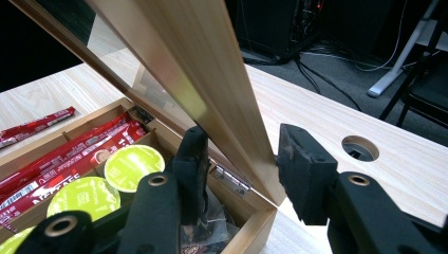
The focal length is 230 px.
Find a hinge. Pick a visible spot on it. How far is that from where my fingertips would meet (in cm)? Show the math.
Where the fingertips would meet: pixel (241, 140), depth ≈ 11.2 cm
Hinge: pixel (238, 187), depth ≈ 19.9 cm
Forward = object depth - fingertip depth = 19.9 - 11.2 = 8.7 cm
Right of the fingertips ≈ 0.4 cm
Down from the fingertips ≈ 4.6 cm
Total distance = √(forward² + right² + down²) = √(8.7² + 0.4² + 4.6²) = 9.8 cm
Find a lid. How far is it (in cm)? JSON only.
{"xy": [176, 34], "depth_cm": 4.6}
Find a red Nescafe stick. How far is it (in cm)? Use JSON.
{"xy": [13, 134], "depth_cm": 33.1}
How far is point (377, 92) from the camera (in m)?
1.482
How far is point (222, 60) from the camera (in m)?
0.058
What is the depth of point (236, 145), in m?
0.081
